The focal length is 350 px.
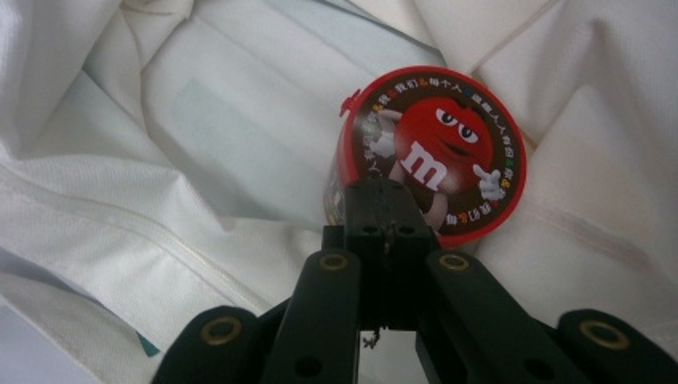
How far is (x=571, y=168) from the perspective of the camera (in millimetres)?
137

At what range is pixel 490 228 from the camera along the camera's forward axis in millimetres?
111

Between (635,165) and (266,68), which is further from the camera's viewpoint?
(266,68)

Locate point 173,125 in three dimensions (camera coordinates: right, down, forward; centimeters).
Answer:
(-8.7, -3.5, 18.3)

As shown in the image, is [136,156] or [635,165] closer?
[635,165]

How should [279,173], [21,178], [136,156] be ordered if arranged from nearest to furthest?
[21,178] < [136,156] < [279,173]

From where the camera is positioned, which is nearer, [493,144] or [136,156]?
[493,144]

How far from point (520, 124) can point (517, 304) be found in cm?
12.8

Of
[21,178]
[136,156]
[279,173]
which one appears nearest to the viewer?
[21,178]

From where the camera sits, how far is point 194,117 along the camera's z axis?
186mm

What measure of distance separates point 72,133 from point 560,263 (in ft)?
0.638

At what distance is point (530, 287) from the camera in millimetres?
126

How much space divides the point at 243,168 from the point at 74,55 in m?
0.083

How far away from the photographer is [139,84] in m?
0.173

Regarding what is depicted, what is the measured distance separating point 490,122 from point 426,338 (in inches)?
3.12

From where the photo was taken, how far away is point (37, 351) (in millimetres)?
148

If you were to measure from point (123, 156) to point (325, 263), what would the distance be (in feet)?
0.377

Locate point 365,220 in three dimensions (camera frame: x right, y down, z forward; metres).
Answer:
(0.006, 0.007, 0.080)

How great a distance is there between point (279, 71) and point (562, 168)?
152 mm

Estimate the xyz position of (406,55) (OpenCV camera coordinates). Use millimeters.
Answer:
(43, -85, 217)

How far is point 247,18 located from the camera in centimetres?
20.7

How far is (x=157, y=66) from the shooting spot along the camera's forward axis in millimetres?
191

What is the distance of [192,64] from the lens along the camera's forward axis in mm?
194
